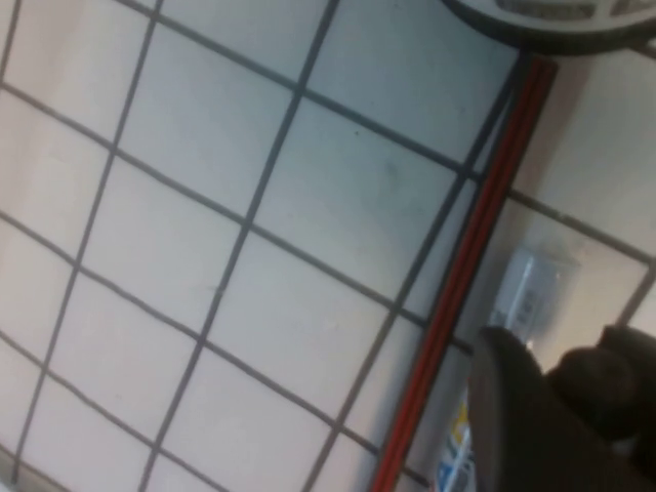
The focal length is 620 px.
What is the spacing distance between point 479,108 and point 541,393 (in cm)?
8.5

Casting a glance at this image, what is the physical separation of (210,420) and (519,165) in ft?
0.39

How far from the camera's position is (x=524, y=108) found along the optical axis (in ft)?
0.48

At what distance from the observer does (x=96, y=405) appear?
210 mm

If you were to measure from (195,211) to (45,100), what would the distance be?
0.06 meters

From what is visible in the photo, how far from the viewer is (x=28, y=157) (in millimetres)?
205

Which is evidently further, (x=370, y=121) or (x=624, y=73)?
(x=370, y=121)

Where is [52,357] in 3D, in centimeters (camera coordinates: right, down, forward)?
(-9.2, 3.6, 21.5)

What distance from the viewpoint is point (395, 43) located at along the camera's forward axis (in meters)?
0.16

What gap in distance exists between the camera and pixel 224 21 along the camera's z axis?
0.565 ft

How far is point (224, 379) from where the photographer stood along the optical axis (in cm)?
19.1

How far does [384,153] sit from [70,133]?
103 mm

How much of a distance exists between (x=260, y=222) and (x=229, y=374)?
49 millimetres

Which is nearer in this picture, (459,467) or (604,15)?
(604,15)

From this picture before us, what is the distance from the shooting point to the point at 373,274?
0.17 meters

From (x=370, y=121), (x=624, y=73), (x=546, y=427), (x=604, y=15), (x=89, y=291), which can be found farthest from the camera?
(x=89, y=291)

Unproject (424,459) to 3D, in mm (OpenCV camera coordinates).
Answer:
(29, 57, 170)

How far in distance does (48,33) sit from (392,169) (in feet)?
0.39

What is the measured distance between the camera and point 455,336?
0.16 meters

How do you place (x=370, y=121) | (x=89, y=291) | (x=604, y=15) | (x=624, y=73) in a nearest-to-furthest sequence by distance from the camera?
(x=604, y=15), (x=624, y=73), (x=370, y=121), (x=89, y=291)

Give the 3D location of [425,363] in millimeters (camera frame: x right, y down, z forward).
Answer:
(28, 29, 164)

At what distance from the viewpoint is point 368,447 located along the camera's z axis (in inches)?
6.96
